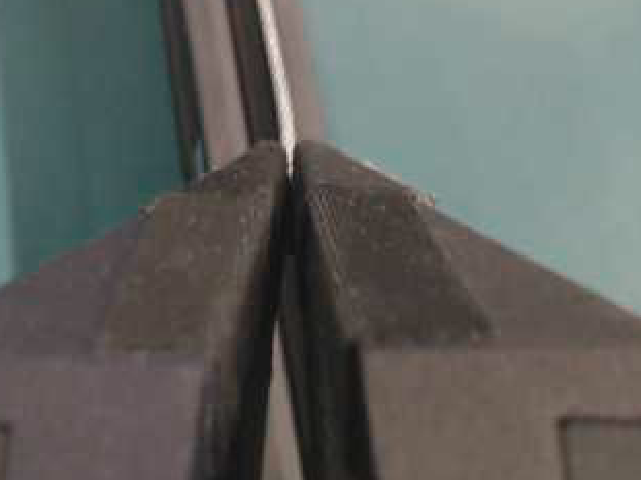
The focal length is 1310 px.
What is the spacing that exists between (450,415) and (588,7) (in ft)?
0.730

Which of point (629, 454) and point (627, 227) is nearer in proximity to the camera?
point (629, 454)

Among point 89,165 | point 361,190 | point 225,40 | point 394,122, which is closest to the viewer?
point 361,190

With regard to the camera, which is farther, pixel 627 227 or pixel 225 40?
pixel 225 40

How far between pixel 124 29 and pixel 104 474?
0.190 metres

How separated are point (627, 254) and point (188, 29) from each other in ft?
0.336

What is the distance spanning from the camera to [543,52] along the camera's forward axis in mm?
268

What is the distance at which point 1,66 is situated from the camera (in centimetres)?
23.4

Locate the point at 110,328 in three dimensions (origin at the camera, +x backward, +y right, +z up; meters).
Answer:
(-0.075, -0.012, -0.005)

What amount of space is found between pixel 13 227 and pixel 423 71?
8.7 cm

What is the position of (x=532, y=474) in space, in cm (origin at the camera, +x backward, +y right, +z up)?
(-6.3, 1.0, -1.1)

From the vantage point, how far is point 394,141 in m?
0.250

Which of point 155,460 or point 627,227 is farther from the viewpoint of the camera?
point 627,227

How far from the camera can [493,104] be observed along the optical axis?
0.850 feet

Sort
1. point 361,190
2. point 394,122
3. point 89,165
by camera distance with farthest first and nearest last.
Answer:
point 394,122 → point 89,165 → point 361,190

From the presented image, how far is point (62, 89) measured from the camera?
0.235 meters

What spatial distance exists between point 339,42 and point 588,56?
53 millimetres

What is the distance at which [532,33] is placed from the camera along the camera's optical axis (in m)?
0.269

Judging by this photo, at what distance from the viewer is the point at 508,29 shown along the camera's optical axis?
0.878 feet

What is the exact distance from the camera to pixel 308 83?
0.209 meters

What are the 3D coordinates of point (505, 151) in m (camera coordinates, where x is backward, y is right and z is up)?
(-0.256, 0.036, 0.017)

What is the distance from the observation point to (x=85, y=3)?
244 mm

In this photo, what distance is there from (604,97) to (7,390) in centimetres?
21.7
